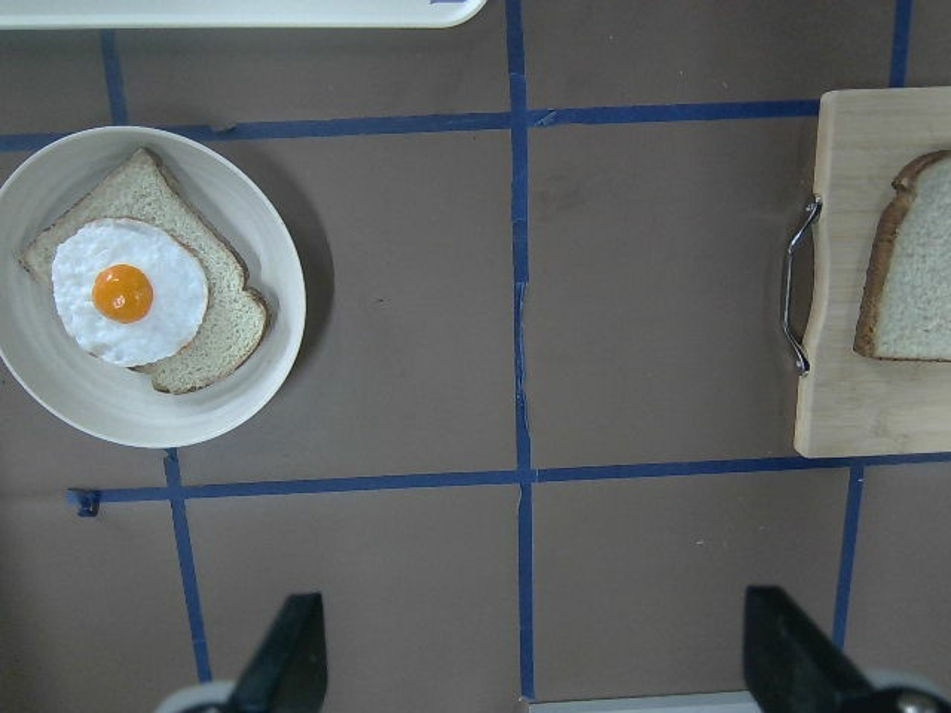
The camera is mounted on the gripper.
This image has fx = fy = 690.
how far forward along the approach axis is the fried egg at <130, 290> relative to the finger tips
approximately 10.4 in
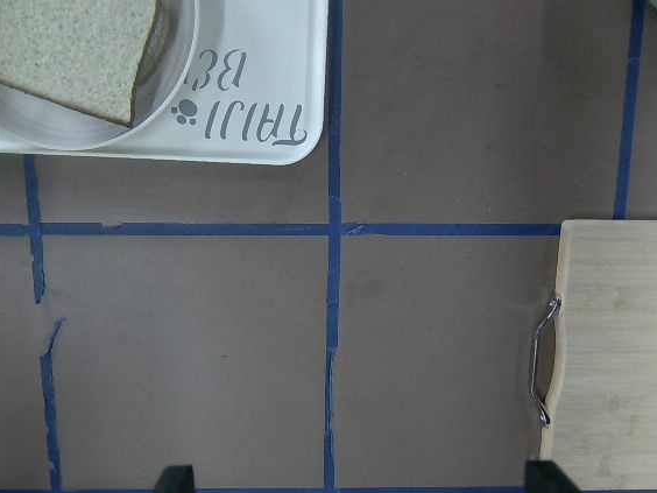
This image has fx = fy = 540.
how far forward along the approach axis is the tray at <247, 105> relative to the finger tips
approximately 11.2 in
